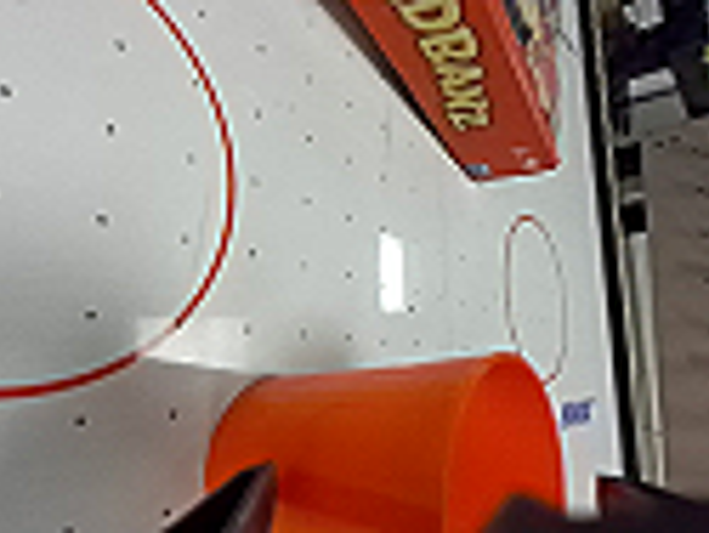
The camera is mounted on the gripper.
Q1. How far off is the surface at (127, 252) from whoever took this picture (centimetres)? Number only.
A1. 13.7

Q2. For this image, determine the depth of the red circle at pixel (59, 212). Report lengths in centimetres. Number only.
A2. 12.5

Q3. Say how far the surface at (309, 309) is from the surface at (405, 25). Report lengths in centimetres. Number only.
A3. 12.3

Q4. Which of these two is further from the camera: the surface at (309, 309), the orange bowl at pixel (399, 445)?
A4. surface at (309, 309)

